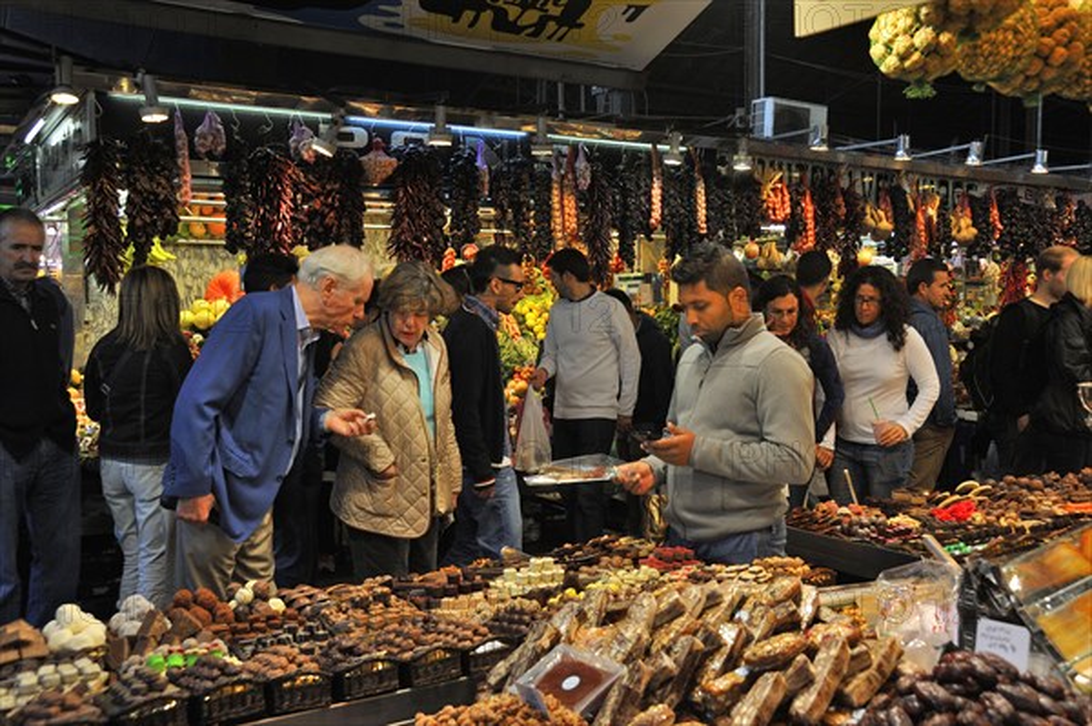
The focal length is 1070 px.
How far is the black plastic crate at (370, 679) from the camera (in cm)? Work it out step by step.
Edges: (333, 686), (399, 672)
True size ≈ 17.9 cm
Apparent size = √((399 − 333)² + (686 − 672)²) = 67 px
Depth = focal length × true size / apparent size = 1070 × 17.9 / 67 = 285.9 cm
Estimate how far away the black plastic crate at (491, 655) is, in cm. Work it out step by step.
Edges: (465, 672), (513, 647)
True size ≈ 15.4 cm
Apparent size = √((513 − 465)² + (672 − 647)²) = 54 px
Depth = focal length × true size / apparent size = 1070 × 15.4 / 54 = 305.1 cm
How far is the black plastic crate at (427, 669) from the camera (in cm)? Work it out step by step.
Edges: (400, 674), (462, 659)
True size ≈ 17.7 cm
Apparent size = √((462 − 400)² + (674 − 659)²) = 64 px
Depth = focal length × true size / apparent size = 1070 × 17.7 / 64 = 295.9 cm
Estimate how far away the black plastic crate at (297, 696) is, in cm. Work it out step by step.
Edges: (269, 698), (331, 686)
True size ≈ 16.3 cm
Apparent size = √((331 − 269)² + (698 − 686)²) = 63 px
Depth = focal length × true size / apparent size = 1070 × 16.3 / 63 = 276.8 cm
